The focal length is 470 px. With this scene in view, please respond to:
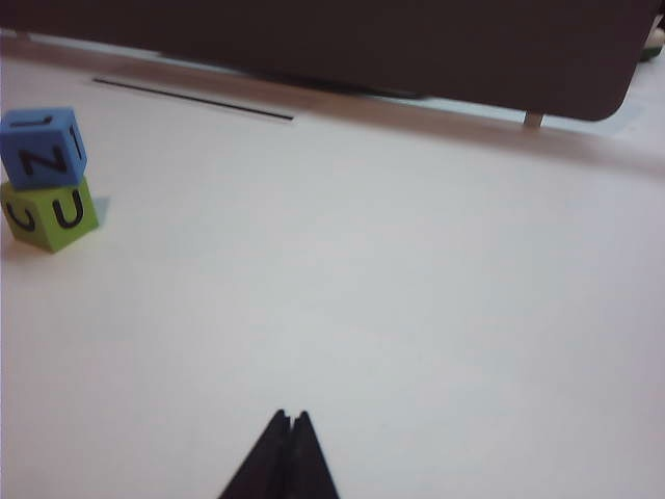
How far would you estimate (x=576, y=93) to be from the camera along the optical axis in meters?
0.626

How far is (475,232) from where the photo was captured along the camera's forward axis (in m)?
0.458

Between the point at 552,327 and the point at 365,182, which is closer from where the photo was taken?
the point at 552,327

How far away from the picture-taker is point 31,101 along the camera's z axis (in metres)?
0.702

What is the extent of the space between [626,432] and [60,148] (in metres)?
0.450

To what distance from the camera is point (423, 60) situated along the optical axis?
67.8cm

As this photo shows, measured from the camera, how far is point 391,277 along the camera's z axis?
0.397 meters

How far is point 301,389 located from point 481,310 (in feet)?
0.512

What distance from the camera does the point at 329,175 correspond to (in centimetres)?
54.3

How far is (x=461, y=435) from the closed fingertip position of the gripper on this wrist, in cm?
21.5

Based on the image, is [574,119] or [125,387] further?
[574,119]

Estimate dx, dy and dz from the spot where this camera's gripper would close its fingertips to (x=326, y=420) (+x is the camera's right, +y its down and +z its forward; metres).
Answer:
(0.002, 0.067, 0.190)

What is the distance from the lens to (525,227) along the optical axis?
1.535ft

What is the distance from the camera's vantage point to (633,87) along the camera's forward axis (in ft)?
2.798

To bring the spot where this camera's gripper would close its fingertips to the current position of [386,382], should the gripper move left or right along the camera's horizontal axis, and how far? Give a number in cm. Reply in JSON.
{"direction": "right", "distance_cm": 4.0}

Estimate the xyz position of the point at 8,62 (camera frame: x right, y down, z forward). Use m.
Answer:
(-0.601, -0.337, 0.859)

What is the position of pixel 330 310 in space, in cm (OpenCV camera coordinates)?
(-0.6, 4.8, 36.3)

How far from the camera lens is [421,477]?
0.850 feet

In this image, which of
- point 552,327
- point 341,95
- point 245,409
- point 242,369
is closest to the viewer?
point 245,409

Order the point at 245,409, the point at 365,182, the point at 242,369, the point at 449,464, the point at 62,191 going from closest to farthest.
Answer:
the point at 449,464 → the point at 245,409 → the point at 242,369 → the point at 62,191 → the point at 365,182

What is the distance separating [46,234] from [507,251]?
0.401 m

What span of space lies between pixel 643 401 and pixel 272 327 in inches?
9.88

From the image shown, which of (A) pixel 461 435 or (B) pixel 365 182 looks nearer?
(A) pixel 461 435

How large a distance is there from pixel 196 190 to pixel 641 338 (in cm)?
42.5

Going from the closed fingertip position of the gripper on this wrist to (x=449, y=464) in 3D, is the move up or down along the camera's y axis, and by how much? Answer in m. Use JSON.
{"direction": "down", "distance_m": 0.084}

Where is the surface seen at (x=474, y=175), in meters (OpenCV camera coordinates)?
(0.159, -0.085, 0.555)
